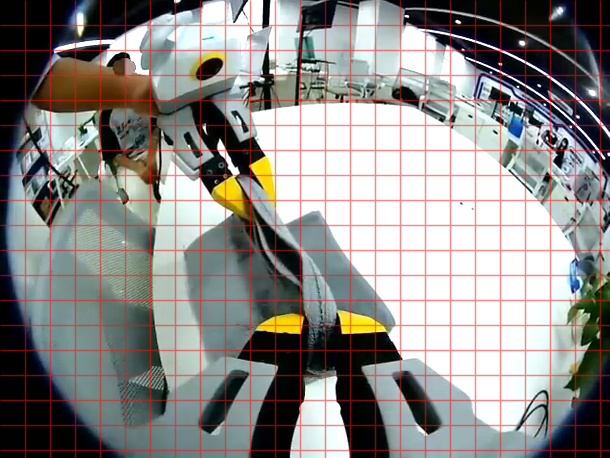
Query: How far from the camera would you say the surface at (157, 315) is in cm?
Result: 19.2 cm
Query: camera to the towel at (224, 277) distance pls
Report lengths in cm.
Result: 23.5 cm
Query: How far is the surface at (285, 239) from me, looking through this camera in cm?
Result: 14.2 cm
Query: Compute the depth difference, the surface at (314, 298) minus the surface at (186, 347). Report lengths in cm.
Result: -6.7 cm
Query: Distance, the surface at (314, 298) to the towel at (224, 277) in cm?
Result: 17.5 cm
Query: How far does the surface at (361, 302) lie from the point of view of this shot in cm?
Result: 20.8 cm
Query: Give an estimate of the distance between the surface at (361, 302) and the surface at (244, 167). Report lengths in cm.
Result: 18.5 cm
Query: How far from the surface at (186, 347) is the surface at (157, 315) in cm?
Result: 6.9 cm
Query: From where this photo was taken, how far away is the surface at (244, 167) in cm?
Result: 17.2 cm
